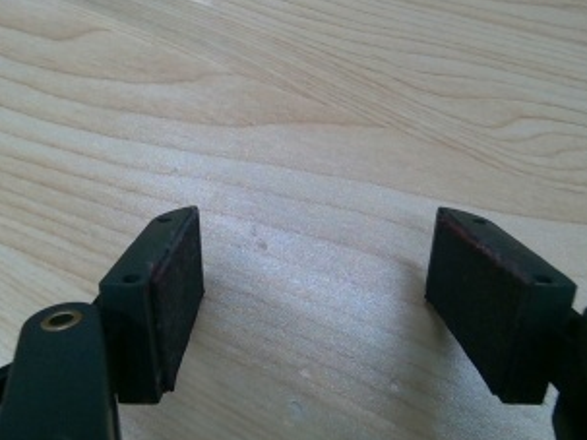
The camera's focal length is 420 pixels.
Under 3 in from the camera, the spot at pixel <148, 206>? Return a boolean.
False
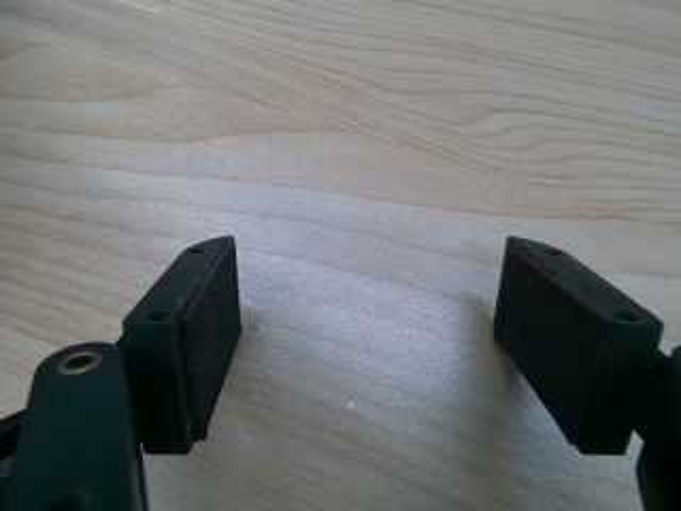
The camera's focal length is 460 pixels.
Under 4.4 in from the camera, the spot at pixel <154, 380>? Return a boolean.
True
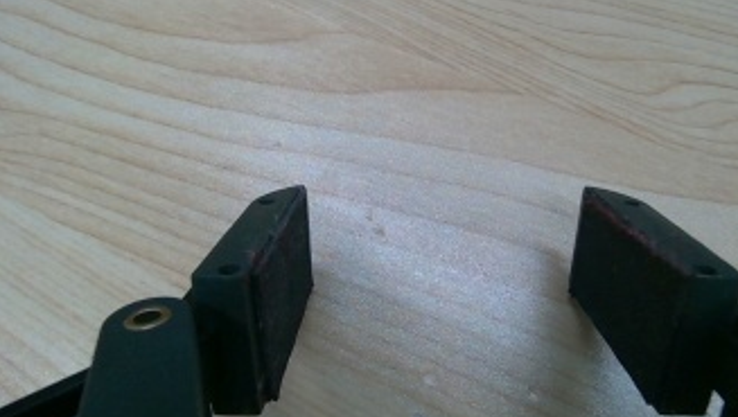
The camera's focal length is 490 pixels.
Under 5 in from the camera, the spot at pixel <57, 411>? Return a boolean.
True
